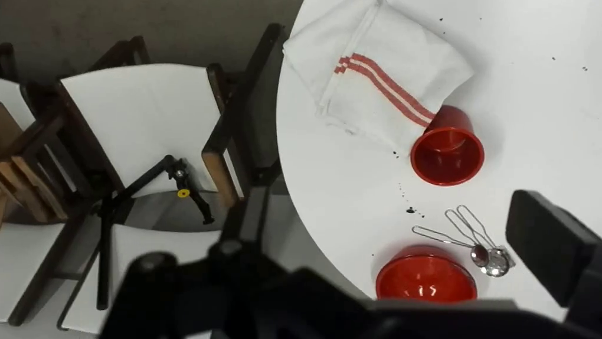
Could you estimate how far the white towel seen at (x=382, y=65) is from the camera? about 22.1 in
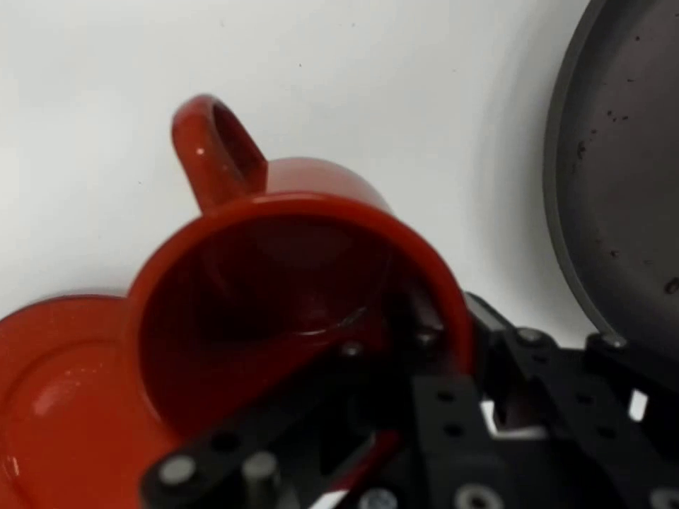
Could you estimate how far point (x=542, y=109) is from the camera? about 12.5 in
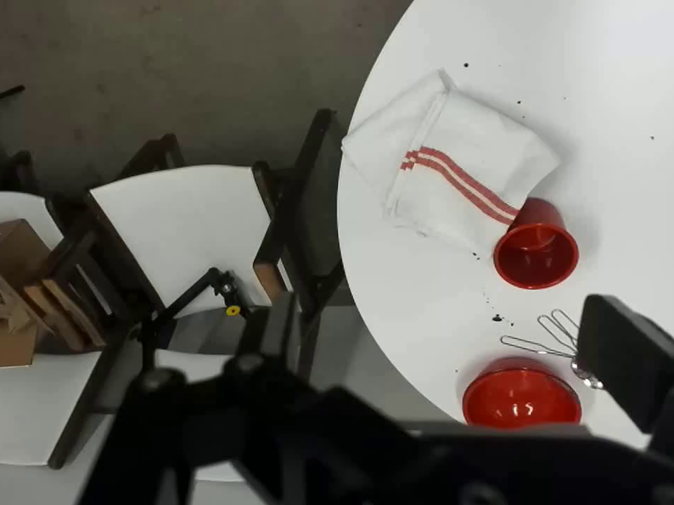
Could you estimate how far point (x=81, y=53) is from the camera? about 60.3 in
